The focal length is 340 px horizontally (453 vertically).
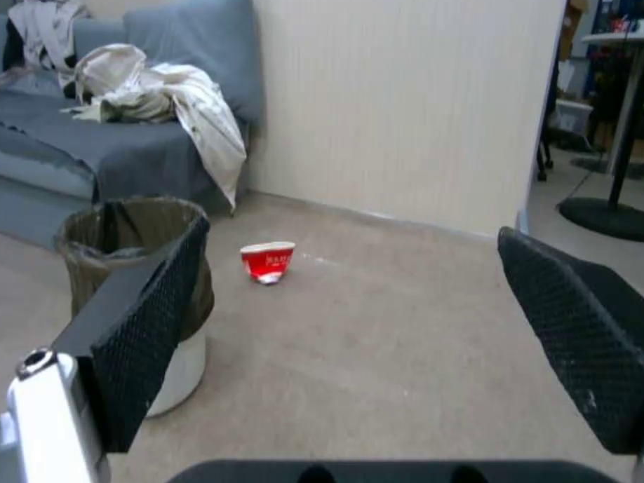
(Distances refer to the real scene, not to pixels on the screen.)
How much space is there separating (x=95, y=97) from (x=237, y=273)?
938 millimetres

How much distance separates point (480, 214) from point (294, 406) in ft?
3.339

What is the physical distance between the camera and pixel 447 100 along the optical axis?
1.279m

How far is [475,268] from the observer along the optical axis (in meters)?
1.129

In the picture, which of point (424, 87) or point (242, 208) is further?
point (242, 208)

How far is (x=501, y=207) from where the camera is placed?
4.285 ft

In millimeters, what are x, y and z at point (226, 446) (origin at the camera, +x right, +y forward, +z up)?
(-159, 570, -256)

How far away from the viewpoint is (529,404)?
0.668m

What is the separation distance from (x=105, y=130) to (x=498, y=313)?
4.057ft

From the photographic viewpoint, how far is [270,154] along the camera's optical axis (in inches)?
61.37

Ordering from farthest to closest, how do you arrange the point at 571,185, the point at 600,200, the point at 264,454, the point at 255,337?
the point at 571,185, the point at 600,200, the point at 255,337, the point at 264,454

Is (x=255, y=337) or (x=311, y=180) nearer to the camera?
(x=255, y=337)

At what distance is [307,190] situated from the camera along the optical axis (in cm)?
154.5

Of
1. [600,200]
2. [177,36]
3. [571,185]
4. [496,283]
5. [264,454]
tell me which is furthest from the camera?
[571,185]

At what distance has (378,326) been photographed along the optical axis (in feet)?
2.818

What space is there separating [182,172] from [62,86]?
98.2 centimetres

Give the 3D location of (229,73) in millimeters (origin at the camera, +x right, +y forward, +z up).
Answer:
(-367, 1371, 503)

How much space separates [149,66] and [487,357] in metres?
1.435

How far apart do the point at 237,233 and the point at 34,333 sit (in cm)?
61.2

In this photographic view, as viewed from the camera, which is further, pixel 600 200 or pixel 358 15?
pixel 600 200

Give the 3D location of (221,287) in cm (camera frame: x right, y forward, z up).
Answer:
(-28.2, 96.7, -9.7)

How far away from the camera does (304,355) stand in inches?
29.94

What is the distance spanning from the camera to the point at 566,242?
133.8cm
